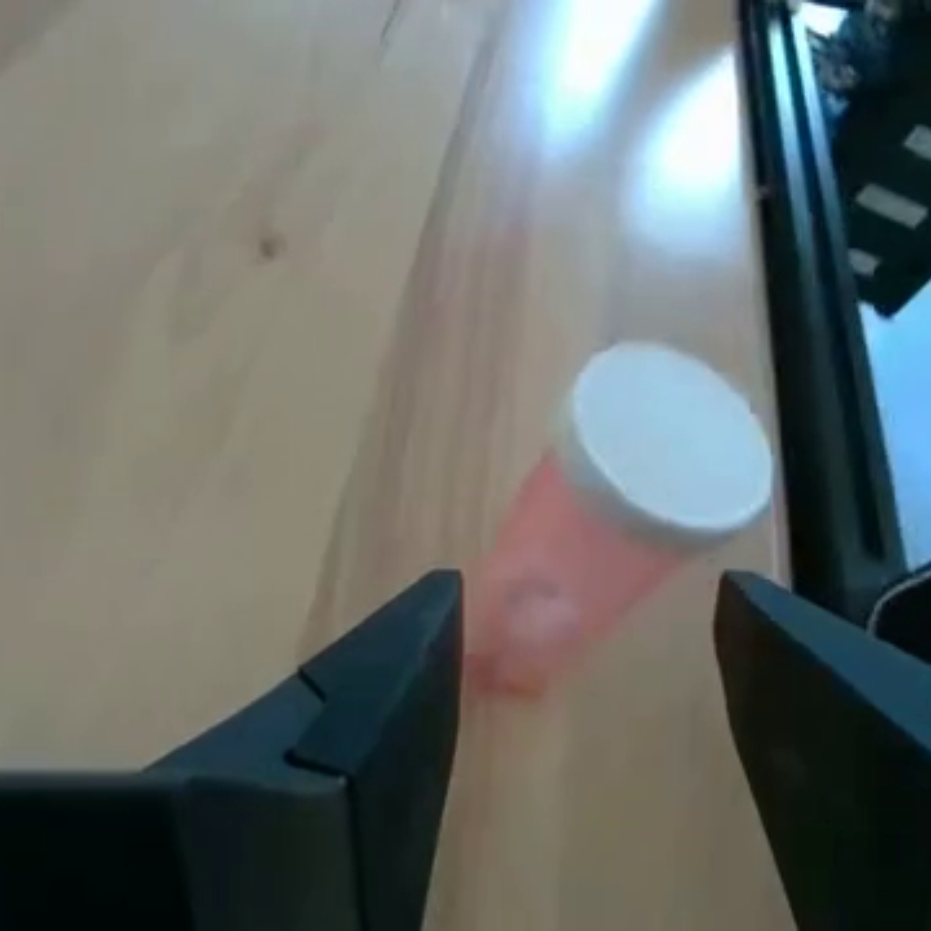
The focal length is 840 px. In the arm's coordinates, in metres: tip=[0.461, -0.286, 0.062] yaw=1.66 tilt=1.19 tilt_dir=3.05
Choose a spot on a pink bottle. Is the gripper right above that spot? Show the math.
Pink bottle: at (611, 531)
Going straight down, the gripper lands at: (585, 619)
Offset right in the picture ≈ -0.004 m
Offset up in the picture ≈ 0.002 m
Picture right, in the arm's axes = (cos(yaw), sin(yaw)) = (cos(1.66), sin(1.66)) = (-0.089, 0.996)
Picture up, in the arm's axes = (-sin(yaw), cos(yaw)) = (-0.996, -0.089)
Move = offset right × picture right + offset up × picture up = -0.004 × (-0.089, 0.996) + 0.002 × (-0.996, -0.089) = (-0.002, -0.004) m
Target = tip + move = (0.461, -0.286) + (-0.002, -0.004) = (0.459, -0.290) m
Distance to move = √((-0.002)² + (-0.004)²) = 0.004 m
Lined up (within 0.02 m)? 0.004 < 0.02, so yes
